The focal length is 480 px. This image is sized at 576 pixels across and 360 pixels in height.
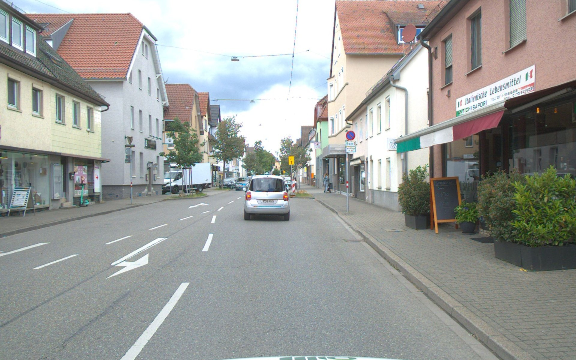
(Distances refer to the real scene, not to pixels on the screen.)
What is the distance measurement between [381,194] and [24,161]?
55.3 feet

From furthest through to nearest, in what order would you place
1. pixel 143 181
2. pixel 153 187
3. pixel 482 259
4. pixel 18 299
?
1. pixel 153 187
2. pixel 143 181
3. pixel 482 259
4. pixel 18 299

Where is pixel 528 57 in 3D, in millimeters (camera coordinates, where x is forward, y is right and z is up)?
(9415, 4575, 2222)

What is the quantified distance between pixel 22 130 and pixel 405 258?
17766mm

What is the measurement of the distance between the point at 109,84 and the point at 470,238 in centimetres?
2902

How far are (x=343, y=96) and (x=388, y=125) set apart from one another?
1627 centimetres

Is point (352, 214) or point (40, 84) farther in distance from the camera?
point (40, 84)

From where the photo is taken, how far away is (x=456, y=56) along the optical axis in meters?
13.2

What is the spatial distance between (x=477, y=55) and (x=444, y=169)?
342 centimetres

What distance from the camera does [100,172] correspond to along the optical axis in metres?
29.2

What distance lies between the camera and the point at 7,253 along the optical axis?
10.5m

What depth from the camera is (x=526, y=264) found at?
24.7ft

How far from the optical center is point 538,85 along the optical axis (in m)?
8.97

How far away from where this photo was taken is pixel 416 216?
13.3 m

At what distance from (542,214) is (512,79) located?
381cm

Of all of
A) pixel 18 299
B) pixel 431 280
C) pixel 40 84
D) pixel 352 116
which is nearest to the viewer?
pixel 18 299

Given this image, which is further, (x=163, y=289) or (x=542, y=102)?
(x=542, y=102)

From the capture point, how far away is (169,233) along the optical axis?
13.1 m

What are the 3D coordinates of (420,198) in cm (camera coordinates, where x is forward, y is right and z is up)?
(1316, 348, -56)

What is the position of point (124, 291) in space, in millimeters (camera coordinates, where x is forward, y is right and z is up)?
(6480, -2244, -1459)

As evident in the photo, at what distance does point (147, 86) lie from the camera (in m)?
39.4

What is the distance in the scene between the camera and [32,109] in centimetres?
2217

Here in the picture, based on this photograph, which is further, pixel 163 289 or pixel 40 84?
pixel 40 84
